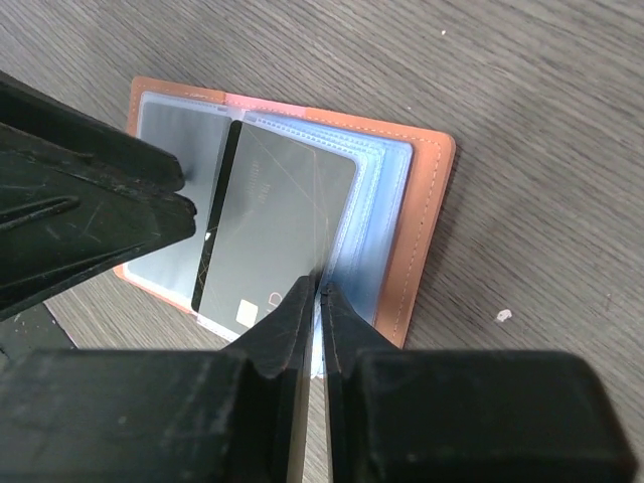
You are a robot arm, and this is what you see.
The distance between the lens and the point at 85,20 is 0.205m.
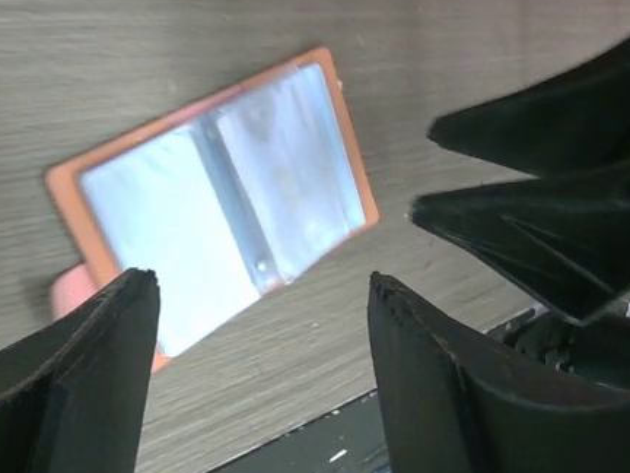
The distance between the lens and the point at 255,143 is 0.273m.
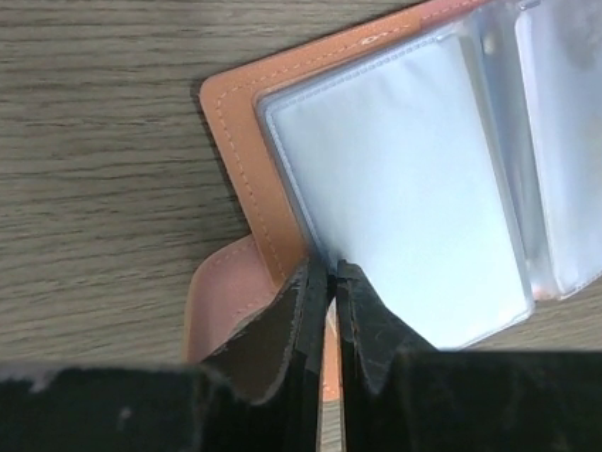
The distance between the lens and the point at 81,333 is 0.144m.
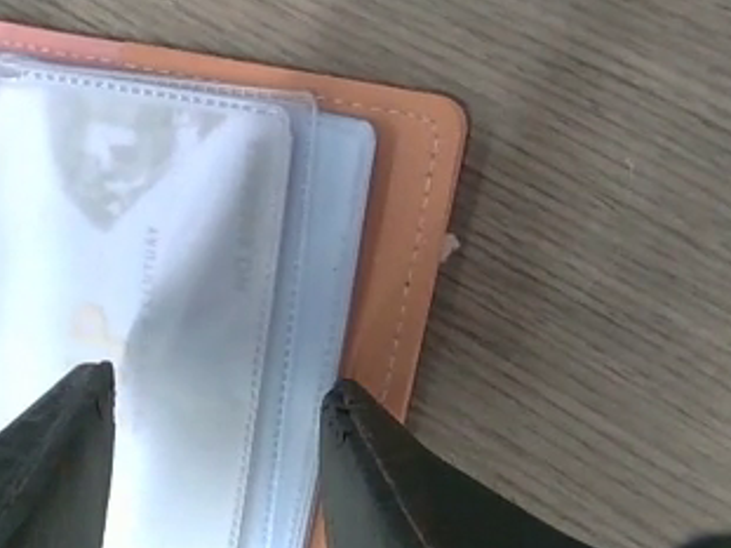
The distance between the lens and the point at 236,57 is 0.150m.
